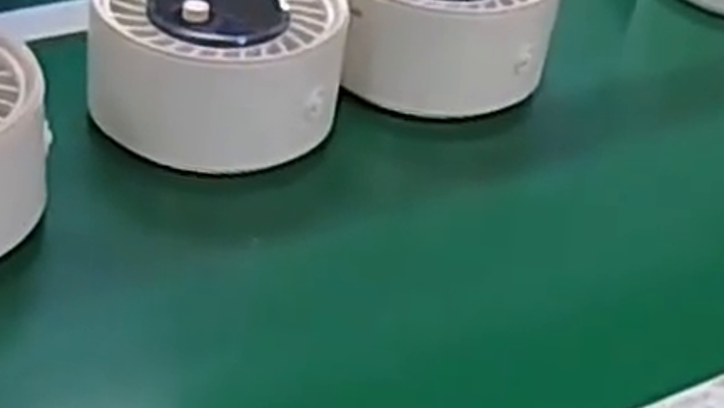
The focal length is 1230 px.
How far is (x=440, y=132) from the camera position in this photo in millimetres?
752

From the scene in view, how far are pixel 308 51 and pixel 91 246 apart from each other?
6.21 inches

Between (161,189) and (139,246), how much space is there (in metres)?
0.034

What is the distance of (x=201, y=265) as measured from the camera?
2.303 feet

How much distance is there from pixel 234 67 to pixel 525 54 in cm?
18.9

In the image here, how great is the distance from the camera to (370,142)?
0.731 m

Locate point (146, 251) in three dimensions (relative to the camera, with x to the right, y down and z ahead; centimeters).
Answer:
(-12.1, 2.6, 68.2)

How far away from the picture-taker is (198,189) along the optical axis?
0.687 meters

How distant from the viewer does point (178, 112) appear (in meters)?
0.646

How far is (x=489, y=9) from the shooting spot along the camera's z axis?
0.725 metres

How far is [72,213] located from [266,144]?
11.1 cm

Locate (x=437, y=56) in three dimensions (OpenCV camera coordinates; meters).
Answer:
(0.042, -0.085, 0.724)

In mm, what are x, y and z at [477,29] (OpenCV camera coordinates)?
(65, -99, 723)

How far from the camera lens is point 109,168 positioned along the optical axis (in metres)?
0.664

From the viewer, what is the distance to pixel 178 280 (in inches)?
27.48

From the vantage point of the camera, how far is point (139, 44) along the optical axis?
0.624 meters
